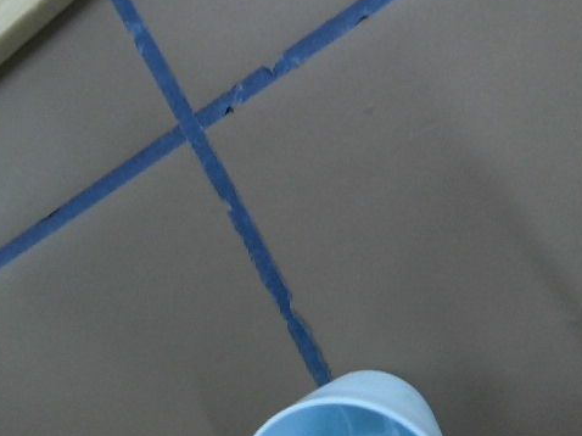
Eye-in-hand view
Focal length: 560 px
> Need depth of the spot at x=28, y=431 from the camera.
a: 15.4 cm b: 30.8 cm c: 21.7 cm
b
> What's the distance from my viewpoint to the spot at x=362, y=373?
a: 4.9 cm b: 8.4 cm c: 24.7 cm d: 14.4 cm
c
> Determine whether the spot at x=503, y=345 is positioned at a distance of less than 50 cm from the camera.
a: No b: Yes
b
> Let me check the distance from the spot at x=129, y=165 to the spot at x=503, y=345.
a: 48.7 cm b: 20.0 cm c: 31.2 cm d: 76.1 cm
b
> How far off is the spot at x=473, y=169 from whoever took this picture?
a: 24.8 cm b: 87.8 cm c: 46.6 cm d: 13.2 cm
a
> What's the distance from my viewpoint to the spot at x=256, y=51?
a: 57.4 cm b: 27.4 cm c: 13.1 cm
b
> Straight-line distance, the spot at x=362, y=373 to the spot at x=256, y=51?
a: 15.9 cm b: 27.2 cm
a
